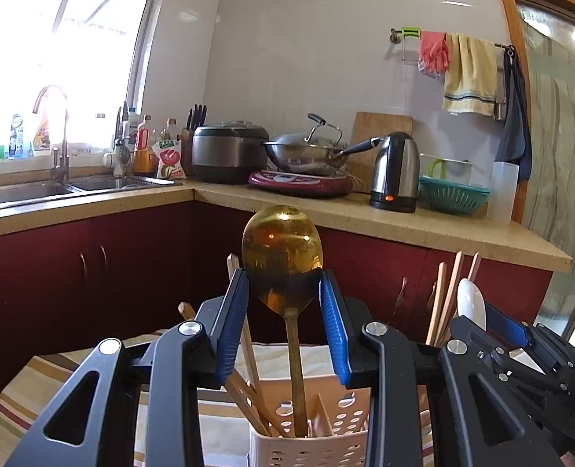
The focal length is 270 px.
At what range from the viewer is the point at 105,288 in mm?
598

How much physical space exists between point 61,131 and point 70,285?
642mm

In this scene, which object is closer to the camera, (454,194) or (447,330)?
(447,330)

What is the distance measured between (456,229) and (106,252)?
0.893m

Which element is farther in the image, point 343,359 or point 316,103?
point 316,103

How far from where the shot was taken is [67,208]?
460 mm

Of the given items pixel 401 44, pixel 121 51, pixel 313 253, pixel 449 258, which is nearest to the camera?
pixel 313 253

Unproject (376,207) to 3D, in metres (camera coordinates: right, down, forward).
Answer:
(0.260, -0.074, 0.763)

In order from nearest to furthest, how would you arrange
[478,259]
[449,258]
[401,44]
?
1. [478,259]
2. [449,258]
3. [401,44]

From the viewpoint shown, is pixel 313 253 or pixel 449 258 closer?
pixel 313 253

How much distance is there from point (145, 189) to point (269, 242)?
0.769 meters

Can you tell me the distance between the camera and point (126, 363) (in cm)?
6.5

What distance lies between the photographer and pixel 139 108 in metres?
1.125

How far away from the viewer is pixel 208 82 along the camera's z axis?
1436 millimetres

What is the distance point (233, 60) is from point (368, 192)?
3.574 ft

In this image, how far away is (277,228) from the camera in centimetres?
12.1

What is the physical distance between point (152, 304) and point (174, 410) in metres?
0.842

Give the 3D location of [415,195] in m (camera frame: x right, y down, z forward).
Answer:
(0.381, -0.106, 0.740)

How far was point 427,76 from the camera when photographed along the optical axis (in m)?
0.896

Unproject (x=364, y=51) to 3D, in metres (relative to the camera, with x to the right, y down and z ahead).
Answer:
(0.359, -0.828, 1.003)

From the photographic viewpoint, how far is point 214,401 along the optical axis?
0.310 metres

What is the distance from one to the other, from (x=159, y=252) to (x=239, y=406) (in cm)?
72.0

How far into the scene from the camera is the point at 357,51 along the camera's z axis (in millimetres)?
1018
